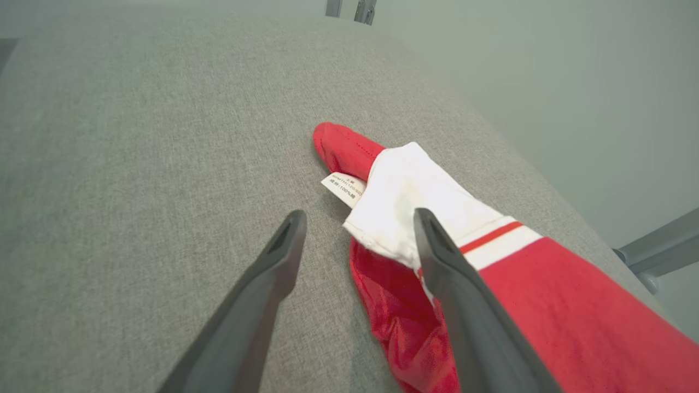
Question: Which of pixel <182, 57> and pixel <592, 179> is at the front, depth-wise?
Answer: pixel <182, 57>

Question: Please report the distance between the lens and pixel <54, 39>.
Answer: 0.243 m

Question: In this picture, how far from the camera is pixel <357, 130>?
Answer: 0.236 m

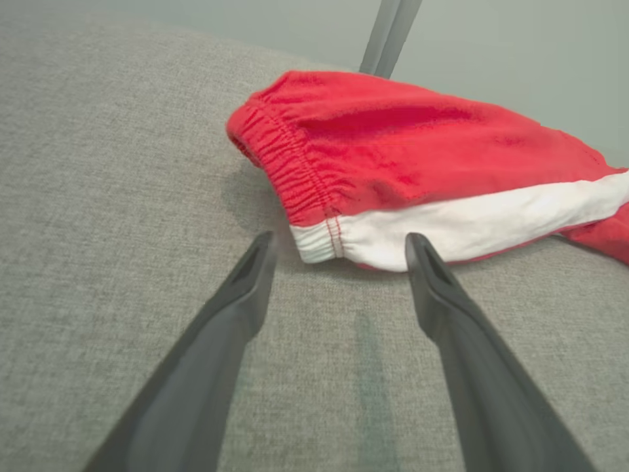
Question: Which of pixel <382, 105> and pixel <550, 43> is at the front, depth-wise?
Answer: pixel <382, 105>

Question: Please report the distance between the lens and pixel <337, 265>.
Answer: 0.144 m

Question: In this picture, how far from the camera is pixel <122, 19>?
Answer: 0.264 m

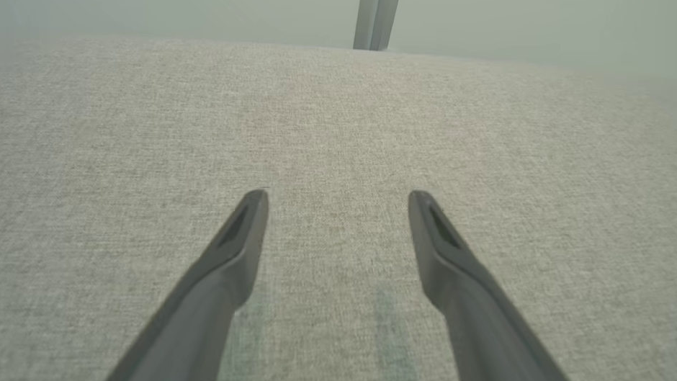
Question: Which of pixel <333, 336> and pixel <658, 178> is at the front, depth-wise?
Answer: pixel <333, 336>

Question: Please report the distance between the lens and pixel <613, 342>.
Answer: 0.134 m

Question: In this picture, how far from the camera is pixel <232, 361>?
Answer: 0.111 m

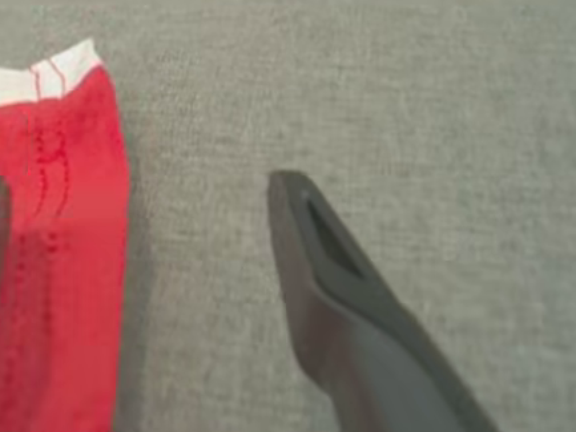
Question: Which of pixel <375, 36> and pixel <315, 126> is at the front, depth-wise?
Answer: pixel <315, 126>

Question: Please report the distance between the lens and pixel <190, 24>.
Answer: 0.188 m

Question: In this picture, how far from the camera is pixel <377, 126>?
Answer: 0.158 m

